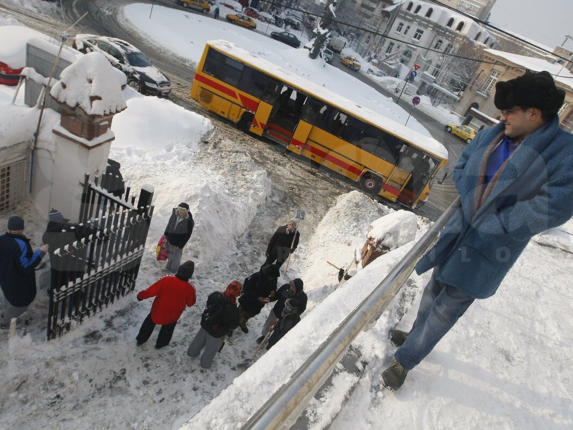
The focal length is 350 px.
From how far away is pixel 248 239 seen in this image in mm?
9017

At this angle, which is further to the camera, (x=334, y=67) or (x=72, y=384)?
(x=334, y=67)

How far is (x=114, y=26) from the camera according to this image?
77.9ft

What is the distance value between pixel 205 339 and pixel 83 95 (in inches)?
141

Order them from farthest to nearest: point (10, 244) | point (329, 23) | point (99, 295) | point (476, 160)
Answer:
point (329, 23) > point (99, 295) > point (10, 244) > point (476, 160)

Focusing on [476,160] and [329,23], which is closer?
[476,160]

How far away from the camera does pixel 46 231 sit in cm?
431

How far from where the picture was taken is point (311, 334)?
2905 millimetres

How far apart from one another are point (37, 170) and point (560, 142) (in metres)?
6.26

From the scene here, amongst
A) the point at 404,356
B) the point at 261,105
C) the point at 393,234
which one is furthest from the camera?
the point at 261,105

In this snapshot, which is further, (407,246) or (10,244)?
(407,246)

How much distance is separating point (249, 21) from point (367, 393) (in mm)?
40811

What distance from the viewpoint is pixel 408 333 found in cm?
297

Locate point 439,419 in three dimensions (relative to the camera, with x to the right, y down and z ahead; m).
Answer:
(1.12, 1.49, 2.54)

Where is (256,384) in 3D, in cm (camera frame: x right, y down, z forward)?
(-21, 116, 240)

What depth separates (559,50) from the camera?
53559 millimetres

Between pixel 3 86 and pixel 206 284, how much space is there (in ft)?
16.8

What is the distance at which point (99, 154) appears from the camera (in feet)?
16.9

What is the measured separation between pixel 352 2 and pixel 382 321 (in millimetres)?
76509

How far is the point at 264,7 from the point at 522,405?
189ft

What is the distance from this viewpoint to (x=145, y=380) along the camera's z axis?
14.7 feet

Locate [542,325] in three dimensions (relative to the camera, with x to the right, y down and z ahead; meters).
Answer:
(3.37, 1.46, 4.55)

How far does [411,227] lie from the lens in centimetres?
717
